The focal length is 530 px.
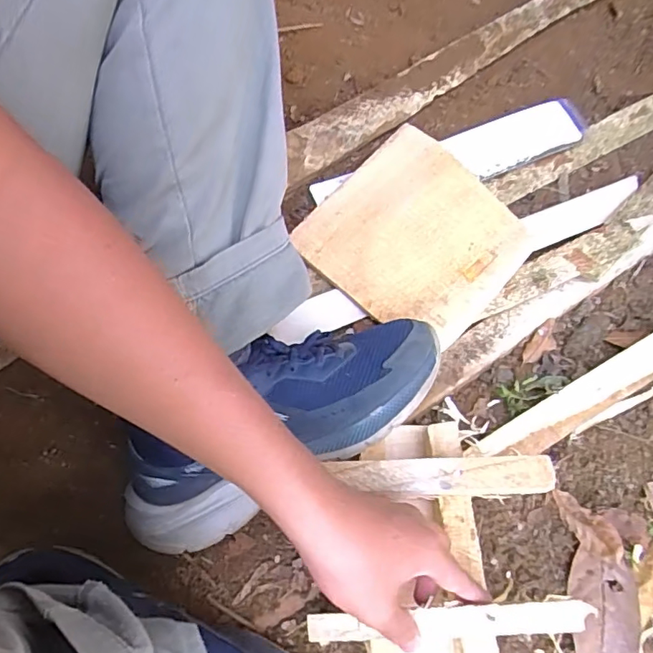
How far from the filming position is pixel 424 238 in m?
0.547

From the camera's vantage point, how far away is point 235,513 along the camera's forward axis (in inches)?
16.27

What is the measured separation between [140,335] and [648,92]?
0.682 m

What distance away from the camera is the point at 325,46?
614 mm

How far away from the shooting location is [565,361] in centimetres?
53.9

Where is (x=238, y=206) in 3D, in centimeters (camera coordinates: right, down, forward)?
(-6.4, -8.7, 38.3)

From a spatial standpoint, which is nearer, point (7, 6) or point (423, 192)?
point (7, 6)

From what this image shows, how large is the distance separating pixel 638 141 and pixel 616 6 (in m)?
0.206

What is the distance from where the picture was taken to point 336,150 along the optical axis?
0.583 m

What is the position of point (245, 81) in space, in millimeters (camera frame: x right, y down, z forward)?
(-56, -168, 364)

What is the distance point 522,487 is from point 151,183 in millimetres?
347

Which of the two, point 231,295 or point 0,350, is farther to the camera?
point 0,350

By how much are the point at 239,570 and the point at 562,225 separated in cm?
47.2

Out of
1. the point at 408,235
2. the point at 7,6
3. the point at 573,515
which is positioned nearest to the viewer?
the point at 7,6

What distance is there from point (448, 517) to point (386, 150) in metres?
0.370

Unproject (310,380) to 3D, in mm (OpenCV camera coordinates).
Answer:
(-13, 43, 428)

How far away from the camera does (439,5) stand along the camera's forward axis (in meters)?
0.657

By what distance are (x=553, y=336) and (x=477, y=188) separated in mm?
174

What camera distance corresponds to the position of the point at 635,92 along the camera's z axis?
651 mm

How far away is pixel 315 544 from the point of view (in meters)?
0.304

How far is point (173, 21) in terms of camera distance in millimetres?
320

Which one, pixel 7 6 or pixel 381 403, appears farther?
pixel 381 403

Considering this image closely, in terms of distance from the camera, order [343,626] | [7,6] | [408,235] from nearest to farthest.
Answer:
1. [7,6]
2. [343,626]
3. [408,235]
